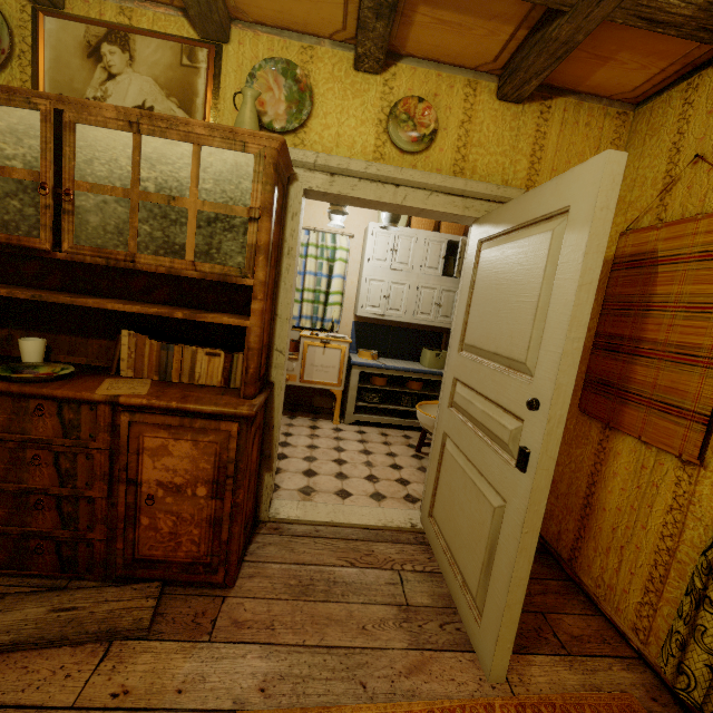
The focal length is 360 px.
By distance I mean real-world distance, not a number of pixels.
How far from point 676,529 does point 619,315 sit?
112 centimetres

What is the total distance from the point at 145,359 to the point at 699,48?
10.3ft

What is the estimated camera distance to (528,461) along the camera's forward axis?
1.40 m

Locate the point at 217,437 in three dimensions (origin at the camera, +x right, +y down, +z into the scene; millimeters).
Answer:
(-657, 382, 1688)

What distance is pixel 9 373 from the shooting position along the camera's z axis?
166 cm

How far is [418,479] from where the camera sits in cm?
327

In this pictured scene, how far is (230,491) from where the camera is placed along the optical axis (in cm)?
172

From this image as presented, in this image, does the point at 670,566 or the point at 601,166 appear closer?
the point at 601,166

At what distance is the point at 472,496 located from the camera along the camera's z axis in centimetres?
182

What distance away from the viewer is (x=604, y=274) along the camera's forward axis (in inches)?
89.1

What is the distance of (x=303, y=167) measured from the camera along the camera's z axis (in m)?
2.05

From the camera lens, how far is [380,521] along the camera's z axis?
2.50 metres

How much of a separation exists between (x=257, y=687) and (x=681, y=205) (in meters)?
2.92

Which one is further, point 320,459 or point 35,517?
point 320,459

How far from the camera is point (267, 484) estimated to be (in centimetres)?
234

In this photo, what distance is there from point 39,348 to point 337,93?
2.13 meters

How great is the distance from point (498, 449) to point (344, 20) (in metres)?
2.29

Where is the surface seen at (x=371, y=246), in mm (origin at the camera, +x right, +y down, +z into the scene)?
(180, -1312, 4262)

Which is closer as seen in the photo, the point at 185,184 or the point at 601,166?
the point at 601,166

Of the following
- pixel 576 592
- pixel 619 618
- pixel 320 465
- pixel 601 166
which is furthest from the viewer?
pixel 320 465

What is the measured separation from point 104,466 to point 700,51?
3.45 metres

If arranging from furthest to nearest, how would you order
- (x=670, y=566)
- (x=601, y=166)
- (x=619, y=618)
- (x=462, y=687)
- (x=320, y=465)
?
(x=320, y=465), (x=619, y=618), (x=670, y=566), (x=462, y=687), (x=601, y=166)

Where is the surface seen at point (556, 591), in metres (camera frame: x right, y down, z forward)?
(1.18, 1.39, 2.11)
